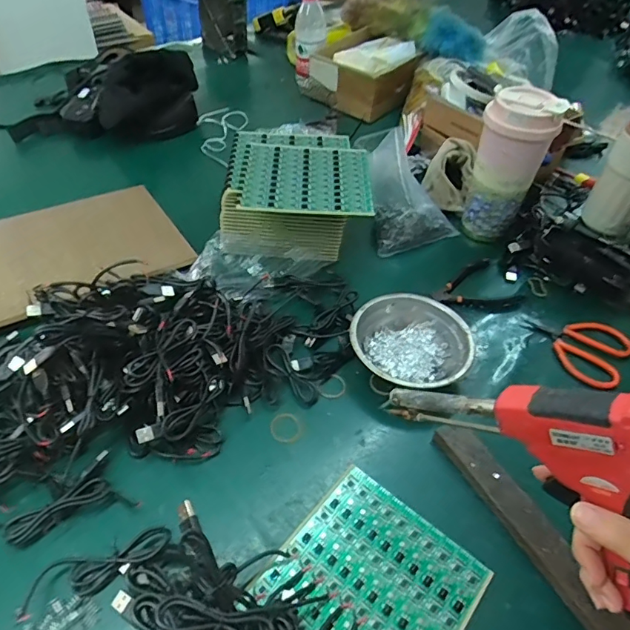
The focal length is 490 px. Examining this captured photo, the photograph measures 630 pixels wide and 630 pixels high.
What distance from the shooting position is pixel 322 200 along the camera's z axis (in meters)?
0.56

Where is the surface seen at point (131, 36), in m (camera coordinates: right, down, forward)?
(-0.765, -1.161, 2.039)

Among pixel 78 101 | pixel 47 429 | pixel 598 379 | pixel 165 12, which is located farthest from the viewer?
pixel 165 12

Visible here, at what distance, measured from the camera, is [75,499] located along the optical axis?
1.303 ft

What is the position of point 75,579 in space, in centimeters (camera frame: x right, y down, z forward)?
(-18.2, 20.2, 37.2)

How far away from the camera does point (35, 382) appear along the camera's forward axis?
45.4 centimetres

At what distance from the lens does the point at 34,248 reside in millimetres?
592

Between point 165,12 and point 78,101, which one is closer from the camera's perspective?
point 78,101

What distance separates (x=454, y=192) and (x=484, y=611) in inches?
20.15

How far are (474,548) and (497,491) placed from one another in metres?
0.05

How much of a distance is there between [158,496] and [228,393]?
115mm

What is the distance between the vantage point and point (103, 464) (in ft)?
1.42

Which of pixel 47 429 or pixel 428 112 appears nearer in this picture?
pixel 47 429

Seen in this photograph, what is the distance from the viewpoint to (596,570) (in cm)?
29.9

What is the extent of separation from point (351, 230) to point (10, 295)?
1.442 ft

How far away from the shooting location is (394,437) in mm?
471

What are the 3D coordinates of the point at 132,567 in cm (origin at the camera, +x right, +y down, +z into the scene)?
(-13.9, 19.2, 37.2)

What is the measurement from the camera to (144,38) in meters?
2.08

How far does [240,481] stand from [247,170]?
356mm

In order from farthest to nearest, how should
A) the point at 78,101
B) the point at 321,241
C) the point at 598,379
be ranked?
the point at 78,101, the point at 321,241, the point at 598,379

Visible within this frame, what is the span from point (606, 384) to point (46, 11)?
1.97 meters

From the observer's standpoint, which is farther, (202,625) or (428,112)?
(428,112)

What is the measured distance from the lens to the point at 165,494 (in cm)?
42.1
